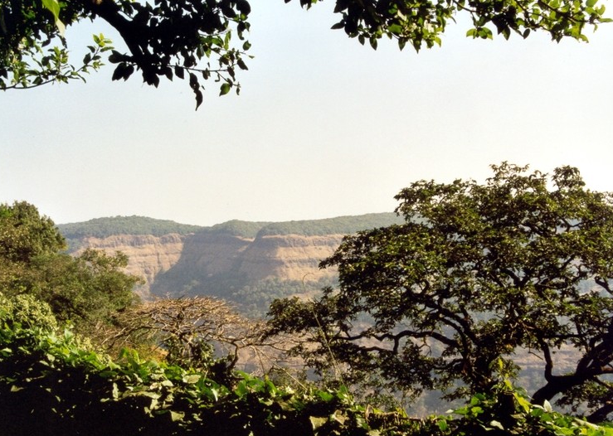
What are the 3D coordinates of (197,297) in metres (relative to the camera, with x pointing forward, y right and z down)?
(10.89, -2.51, 1.83)

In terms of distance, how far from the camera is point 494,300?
10.5m

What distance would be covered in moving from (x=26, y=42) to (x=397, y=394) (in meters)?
16.9

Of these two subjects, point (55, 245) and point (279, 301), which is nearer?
point (279, 301)

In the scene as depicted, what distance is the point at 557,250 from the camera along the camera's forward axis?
1130 centimetres

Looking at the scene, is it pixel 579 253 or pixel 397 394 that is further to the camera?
pixel 397 394

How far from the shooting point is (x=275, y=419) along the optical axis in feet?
11.2

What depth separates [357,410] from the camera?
10.7 feet

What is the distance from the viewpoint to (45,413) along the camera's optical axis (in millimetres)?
4826

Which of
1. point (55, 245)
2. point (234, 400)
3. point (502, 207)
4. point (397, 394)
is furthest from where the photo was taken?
point (55, 245)

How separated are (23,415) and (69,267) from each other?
78.7 ft

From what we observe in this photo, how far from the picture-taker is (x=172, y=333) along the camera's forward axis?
30.5ft

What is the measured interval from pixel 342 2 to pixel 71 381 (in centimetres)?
438

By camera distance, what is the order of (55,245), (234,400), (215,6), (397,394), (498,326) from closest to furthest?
(234,400) → (215,6) → (498,326) → (397,394) → (55,245)

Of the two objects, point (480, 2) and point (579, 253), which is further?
point (579, 253)

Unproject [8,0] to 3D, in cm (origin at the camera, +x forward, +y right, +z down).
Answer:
(453, -286, -209)

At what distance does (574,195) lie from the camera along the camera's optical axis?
42.5 ft

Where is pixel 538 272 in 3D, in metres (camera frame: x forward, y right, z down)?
(11.87, 5.80, 1.36)

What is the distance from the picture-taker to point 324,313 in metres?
13.3

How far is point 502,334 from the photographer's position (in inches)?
412

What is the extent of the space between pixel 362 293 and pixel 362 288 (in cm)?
15

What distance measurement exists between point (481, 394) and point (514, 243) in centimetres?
934

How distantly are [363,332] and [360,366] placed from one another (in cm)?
91
